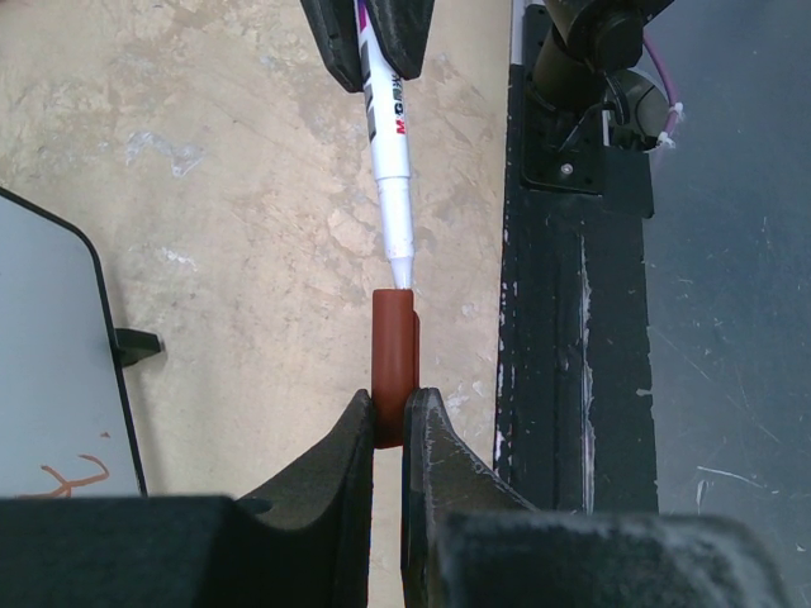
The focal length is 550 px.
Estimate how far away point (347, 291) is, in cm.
38.7
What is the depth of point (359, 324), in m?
0.38
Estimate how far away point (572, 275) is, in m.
0.41
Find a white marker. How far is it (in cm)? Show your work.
Location: (383, 85)
Endpoints: (377, 39), (404, 288)
Size in pixels = √((404 - 377)² + (288 - 39)²) = 250 px
Physical size ≈ 6.3 cm
Distance from the camera = focal length · physical size / size in pixels = 550 · 6.3 / 250 = 13.9 cm
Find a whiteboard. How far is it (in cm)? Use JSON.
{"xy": [5, 398], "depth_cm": 24.2}
